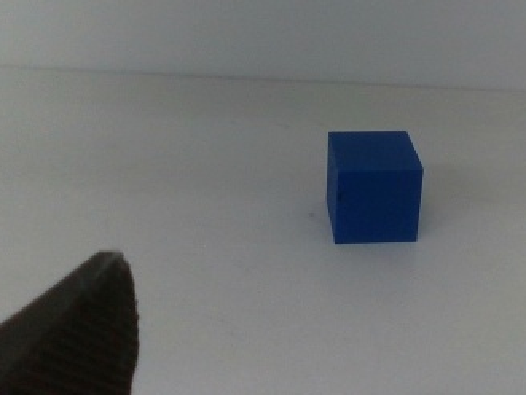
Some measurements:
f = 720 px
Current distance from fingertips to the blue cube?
Approximately 29.8 centimetres.
